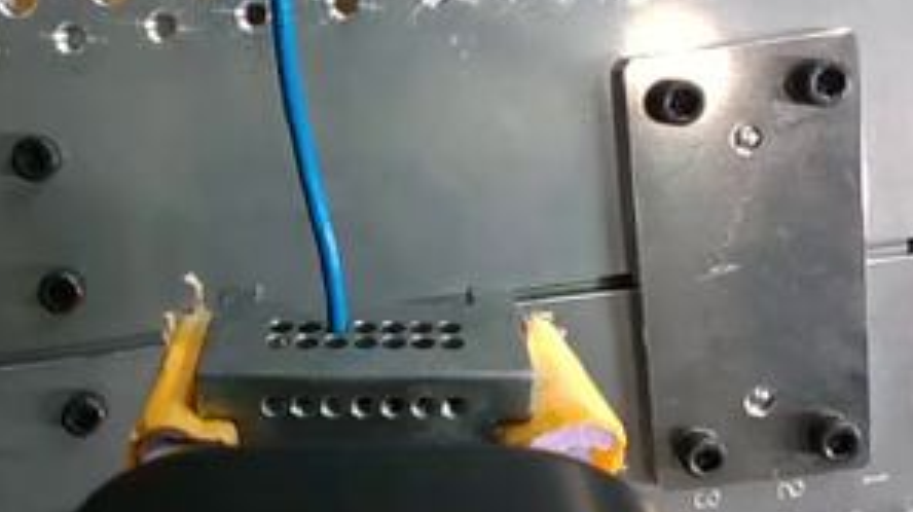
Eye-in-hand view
How far does the camera sit from the grey connector (cm)?
=> 11.1 cm.
What's the depth of the bolted metal plate in this frame (cm)?
=> 20.8 cm.
Report the longest visible dimension of the bolted metal plate. Answer in cm.
=> 10.0 cm.
From this photo, how wide is the bolted metal plate (cm)?
=> 5.1 cm.
